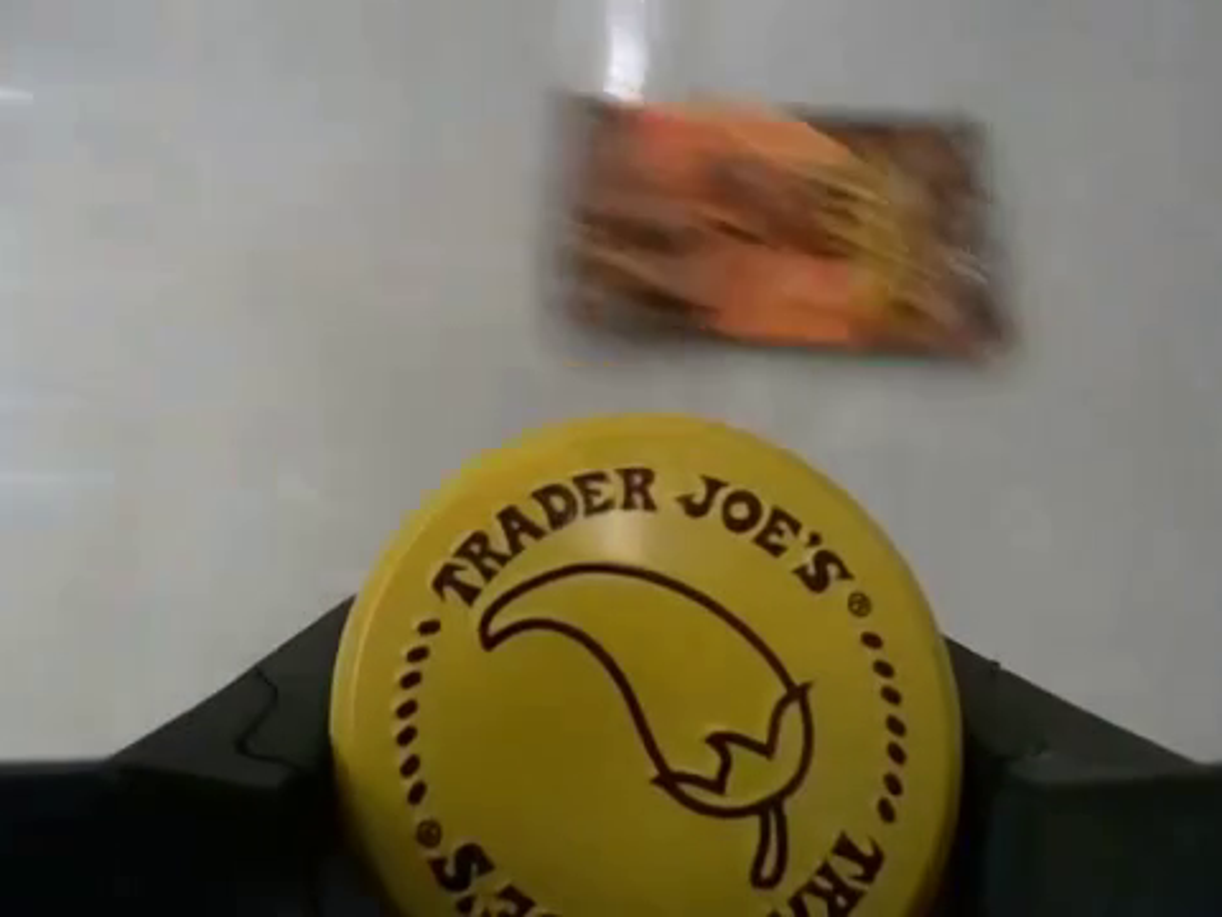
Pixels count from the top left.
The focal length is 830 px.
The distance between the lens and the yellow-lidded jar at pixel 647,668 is 6.6 centimetres.
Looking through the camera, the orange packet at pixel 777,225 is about 24.0 centimetres away.
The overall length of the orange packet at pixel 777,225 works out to 12.9 centimetres.
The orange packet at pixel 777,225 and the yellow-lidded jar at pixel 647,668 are 20.5 centimetres apart.
